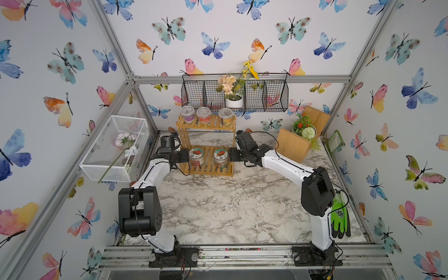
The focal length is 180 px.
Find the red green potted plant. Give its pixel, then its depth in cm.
(303, 127), 93.8 cm
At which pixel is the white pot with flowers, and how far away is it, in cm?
(232, 86), 83.7 cm
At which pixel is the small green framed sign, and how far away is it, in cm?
(336, 140), 112.1 cm
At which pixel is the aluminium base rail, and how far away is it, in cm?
(362, 257), 76.4 cm
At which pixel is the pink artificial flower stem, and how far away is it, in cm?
(123, 140), 75.4 cm
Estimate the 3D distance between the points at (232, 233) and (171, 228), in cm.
29.0
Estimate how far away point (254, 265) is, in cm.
74.1
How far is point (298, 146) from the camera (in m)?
0.799
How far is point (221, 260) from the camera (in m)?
0.748
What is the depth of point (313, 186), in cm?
50.1
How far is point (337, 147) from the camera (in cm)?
111.5
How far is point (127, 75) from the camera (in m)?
0.917
